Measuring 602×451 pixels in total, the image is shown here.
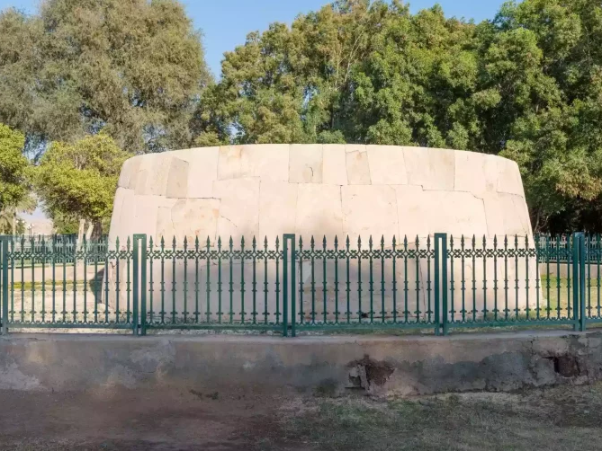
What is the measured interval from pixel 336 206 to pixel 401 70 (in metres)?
15.5

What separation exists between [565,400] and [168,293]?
4.64 meters

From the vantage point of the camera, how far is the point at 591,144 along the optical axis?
18485mm

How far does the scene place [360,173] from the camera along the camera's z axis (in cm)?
810

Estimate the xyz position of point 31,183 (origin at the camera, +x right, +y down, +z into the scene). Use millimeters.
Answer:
(-8444, -1315, 22024)

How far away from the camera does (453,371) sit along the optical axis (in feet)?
18.6

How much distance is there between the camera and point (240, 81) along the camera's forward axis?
2736cm

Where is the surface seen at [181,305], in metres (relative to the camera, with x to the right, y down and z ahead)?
(-1.38, 0.92, 8.03)

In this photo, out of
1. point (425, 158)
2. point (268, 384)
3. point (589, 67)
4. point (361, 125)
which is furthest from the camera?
point (361, 125)

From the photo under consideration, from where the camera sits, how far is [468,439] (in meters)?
4.52

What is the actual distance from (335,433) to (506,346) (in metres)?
1.84

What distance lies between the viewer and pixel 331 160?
8.12 metres

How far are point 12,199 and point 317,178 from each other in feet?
53.2

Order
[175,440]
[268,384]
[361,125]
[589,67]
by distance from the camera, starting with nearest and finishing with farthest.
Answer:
[175,440]
[268,384]
[589,67]
[361,125]

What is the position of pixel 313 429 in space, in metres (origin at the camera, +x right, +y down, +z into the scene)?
(0.09, 1.43, 4.82)

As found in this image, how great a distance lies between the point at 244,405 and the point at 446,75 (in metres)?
17.5

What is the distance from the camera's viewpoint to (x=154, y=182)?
8.74 m

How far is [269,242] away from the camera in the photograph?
775 cm

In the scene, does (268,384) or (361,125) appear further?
(361,125)

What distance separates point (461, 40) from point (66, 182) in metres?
14.0

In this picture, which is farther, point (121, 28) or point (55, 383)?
point (121, 28)

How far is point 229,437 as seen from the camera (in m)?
4.68
